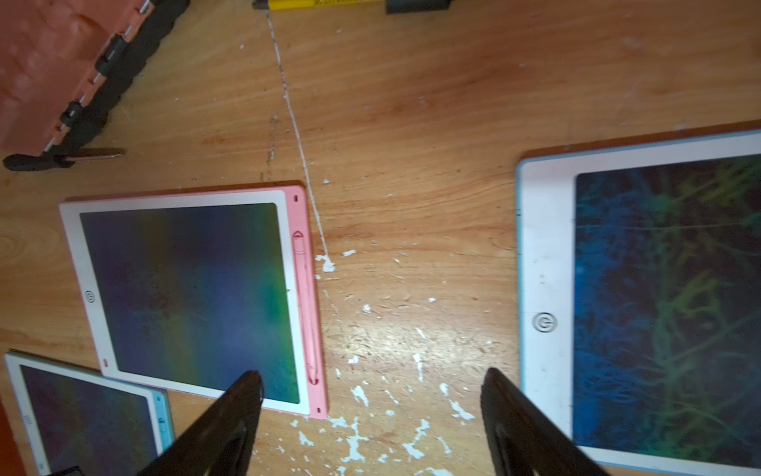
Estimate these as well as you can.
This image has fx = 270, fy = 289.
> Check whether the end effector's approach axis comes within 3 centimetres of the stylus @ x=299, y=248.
nope
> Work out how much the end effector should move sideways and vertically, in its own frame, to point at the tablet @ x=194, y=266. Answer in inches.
It's 6.6 inches left and 1.9 inches down in the gripper's frame.
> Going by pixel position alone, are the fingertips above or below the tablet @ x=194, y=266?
The fingertips appear below the tablet @ x=194, y=266 in the image.
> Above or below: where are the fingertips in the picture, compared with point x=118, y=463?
The fingertips appear above point x=118, y=463 in the picture.
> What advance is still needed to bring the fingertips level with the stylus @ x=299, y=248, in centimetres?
12.2 centimetres from the fingertips.
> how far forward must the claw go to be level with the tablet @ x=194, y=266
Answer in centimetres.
14.4 centimetres in the pointing direction.
